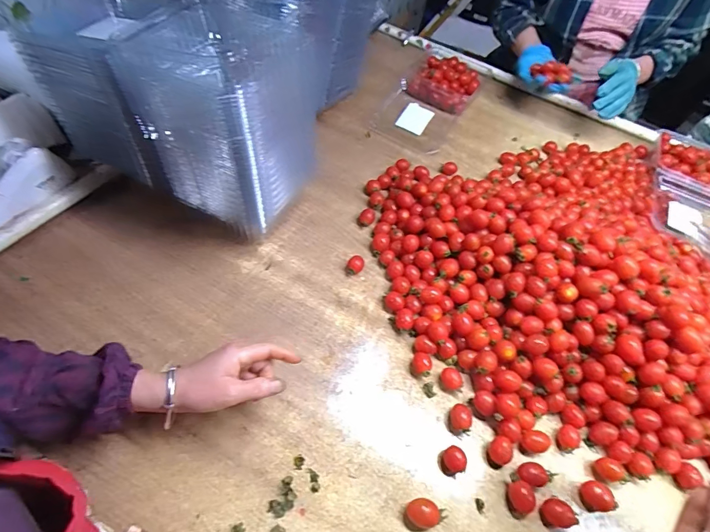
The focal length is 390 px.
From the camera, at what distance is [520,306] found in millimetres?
549

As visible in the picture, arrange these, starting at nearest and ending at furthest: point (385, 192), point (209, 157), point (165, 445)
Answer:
point (165, 445)
point (209, 157)
point (385, 192)

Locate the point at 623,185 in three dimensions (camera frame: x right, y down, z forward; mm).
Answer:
(564, -170, 815)

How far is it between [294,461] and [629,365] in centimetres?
45.1

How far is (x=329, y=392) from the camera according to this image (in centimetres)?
50.1

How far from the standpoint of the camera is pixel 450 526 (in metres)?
0.436

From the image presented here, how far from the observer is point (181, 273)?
0.572 metres

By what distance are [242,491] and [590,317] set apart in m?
0.493

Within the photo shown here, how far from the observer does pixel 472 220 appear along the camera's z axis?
61.8cm

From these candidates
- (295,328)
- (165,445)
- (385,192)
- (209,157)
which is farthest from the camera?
(385,192)

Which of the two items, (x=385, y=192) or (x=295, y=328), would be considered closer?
(x=295, y=328)

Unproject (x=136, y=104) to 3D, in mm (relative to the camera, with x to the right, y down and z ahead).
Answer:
(-271, -201, 481)

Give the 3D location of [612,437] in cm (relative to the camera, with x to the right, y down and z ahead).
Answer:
(33.0, 22.1, 49.8)

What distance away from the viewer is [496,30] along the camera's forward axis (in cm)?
100.5

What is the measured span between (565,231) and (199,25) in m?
0.600

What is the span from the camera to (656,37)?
36.23 inches

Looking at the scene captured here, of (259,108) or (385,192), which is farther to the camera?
(385,192)

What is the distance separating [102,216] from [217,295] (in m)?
0.245

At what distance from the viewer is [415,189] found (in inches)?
26.53

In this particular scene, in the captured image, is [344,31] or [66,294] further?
[344,31]

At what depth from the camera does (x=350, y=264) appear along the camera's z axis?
60.0cm

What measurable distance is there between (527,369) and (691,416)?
0.681ft

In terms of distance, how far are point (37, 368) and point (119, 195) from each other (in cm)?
35.2
